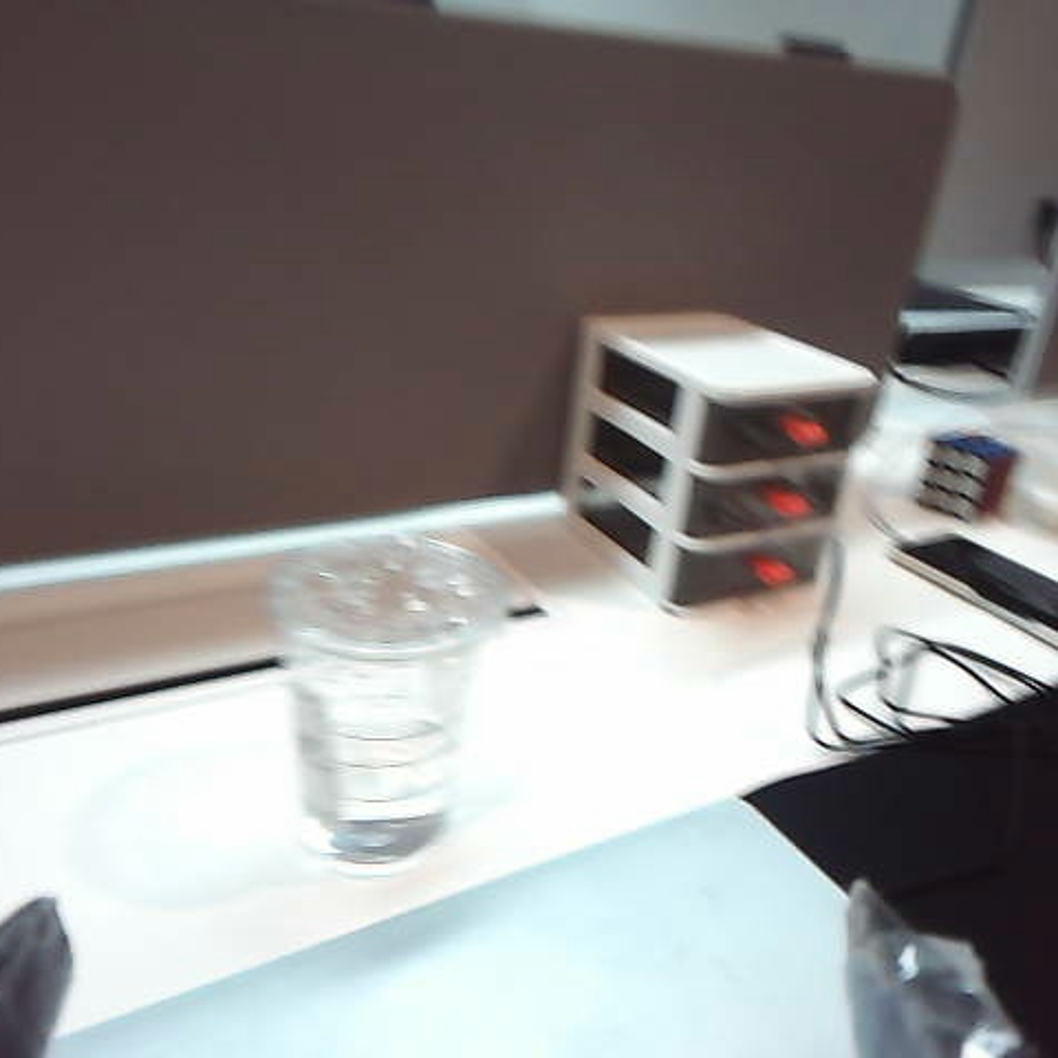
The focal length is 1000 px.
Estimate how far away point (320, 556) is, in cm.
40.5
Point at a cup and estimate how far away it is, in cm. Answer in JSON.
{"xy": [378, 693], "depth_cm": 37.0}
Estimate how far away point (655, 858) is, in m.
0.41
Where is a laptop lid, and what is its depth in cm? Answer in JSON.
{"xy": [556, 948], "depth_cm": 36.5}
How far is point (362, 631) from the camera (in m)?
0.36
